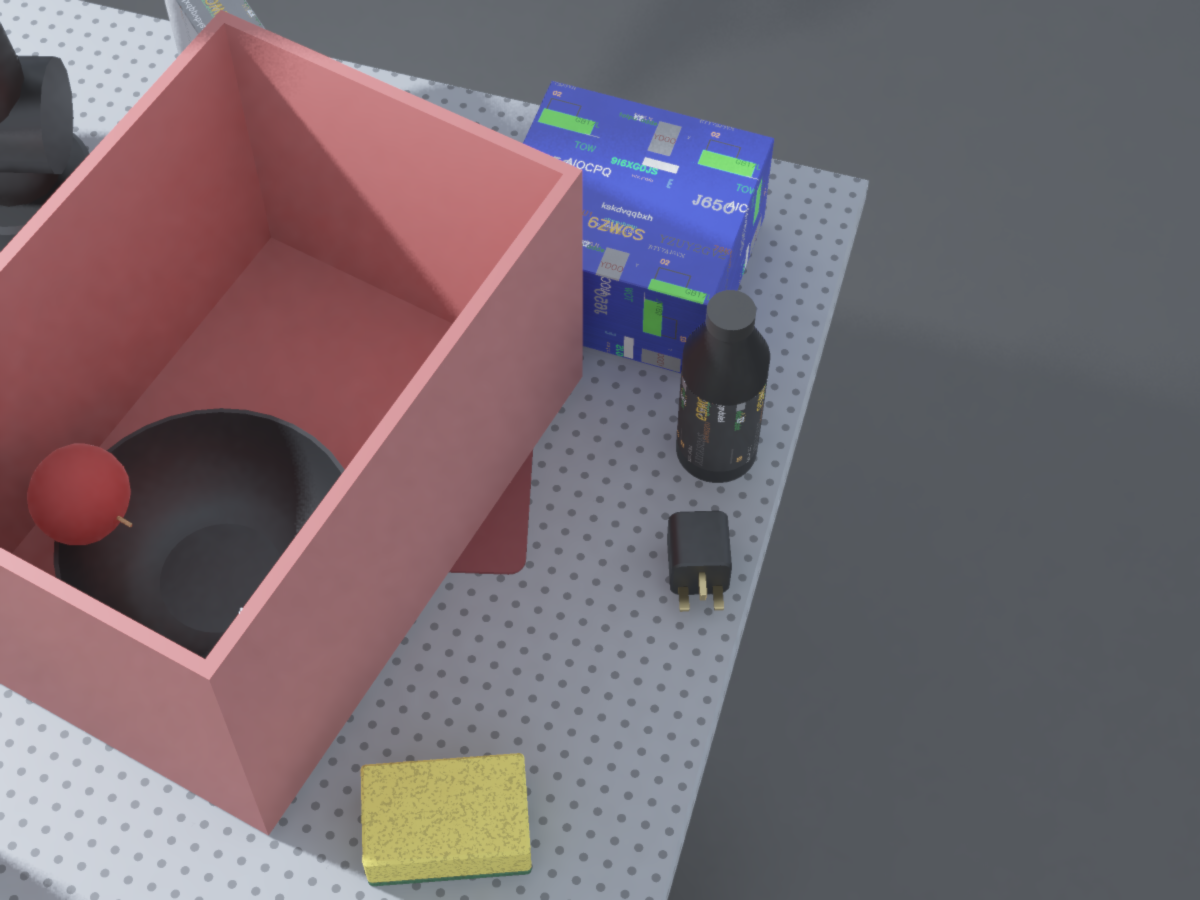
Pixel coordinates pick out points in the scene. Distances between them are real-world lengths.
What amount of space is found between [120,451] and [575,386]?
30.7 centimetres

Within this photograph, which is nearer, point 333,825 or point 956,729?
point 333,825

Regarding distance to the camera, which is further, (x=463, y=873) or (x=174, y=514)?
(x=174, y=514)

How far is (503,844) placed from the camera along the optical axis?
114.6 centimetres

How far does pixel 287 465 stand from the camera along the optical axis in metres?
1.280

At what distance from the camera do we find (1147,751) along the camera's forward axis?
6.374ft

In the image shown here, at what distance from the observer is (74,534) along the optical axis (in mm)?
1186

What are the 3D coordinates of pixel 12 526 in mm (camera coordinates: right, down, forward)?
(-376, 49, 1265)

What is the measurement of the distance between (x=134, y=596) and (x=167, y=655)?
0.262 meters

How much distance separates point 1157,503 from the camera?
2.090 metres

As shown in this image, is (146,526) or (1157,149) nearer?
(146,526)

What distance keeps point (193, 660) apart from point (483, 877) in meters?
0.263

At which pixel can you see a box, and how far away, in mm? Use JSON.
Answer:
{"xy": [654, 215], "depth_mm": 1320}

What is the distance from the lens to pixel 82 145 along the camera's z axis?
1423 mm

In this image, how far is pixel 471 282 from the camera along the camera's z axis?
1320 mm

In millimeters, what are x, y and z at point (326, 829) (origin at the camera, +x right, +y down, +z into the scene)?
(-164, 228, 1189)

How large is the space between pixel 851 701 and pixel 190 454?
2.930ft

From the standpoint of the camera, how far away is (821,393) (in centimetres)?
216.0

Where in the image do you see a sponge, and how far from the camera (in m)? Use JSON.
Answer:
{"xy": [445, 819], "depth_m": 1.154}
